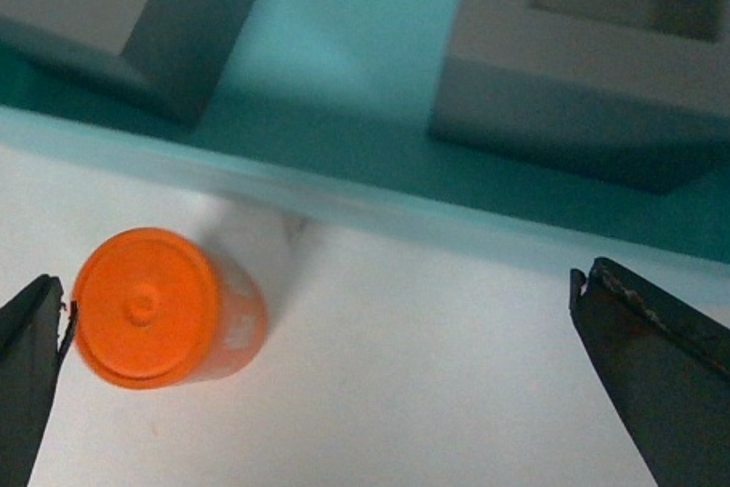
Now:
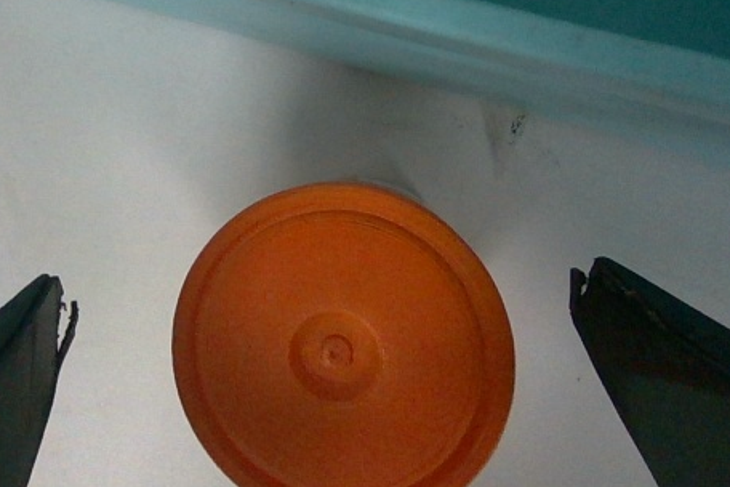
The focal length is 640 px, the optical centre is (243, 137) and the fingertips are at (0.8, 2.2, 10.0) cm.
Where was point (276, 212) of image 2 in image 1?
[121, 241]
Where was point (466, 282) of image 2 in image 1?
[198, 268]
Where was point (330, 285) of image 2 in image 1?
[142, 275]
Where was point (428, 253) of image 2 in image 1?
[185, 259]
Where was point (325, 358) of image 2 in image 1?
[138, 308]
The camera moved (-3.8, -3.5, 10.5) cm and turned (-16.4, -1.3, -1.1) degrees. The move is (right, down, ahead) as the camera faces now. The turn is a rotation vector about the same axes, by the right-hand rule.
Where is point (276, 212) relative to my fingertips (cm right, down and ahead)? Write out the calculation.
Same point in image 1: (121, 241)
Lens distortion: small
Corrected for the turn = (121, 241) rotated by (16.4, 1.3, 1.1) degrees = (136, 54)
Shift in y = 54 - 212 = -158 px
Pixels from centre = 54 - 137 = -83 px
Depth = (focal length × move down - pixels from centre × move ahead) / shift = (640 × (-3.5) - (-83) × 10.5) / (-158) = (-2240 - (-871.5)) / (-158) = -1368.5 / (-158) = 8.7 cm
Right of the camera = (x - centre x) × depth / focal length = (276 - 243) × 8.7 / 640 = 0.4 cm
Down from the camera = (y - centre y) × depth / focal length = (212 - 137) × 8.7 / 640 = 1.0 cm
From the fingertips = (right, down, depth) - fingertips = (0.4, 1.0, 8.7) - (0.8, 2.2, 10.0) = (-0.4, -1.2, -1.3) cm
Would closing now pinch that exact spot? maybe
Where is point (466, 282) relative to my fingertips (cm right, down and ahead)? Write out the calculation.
Same point in image 1: (198, 268)
Lens distortion: small
Corrected for the turn = (198, 268) rotated by (16.4, 1.3, 1.1) degrees = (213, 82)
Shift in x = 213 - 466 = -253 px
Pixels from centre = 213 - 243 = -30 px
Depth = (focal length × move right - pixels from centre × move ahead) / shift = (640 × (-3.8) - (-30) × 10.5) / (-253) = (-2432 - (-315)) / (-253) = -2117 / (-253) = 8.4 cm
Right of the camera = (x - centre x) × depth / focal length = (466 - 243) × 8.4 / 640 = 2.9 cm
Down from the camera = (y - centre y) × depth / focal length = (282 - 137) × 8.4 / 640 = 1.9 cm
From the fingertips = (right, down, depth) - fingertips = (2.9, 1.9, 8.4) - (0.8, 2.2, 10.0) = (2.1, -0.3, -1.6) cm
Would closing now pinch that exact spot? maybe
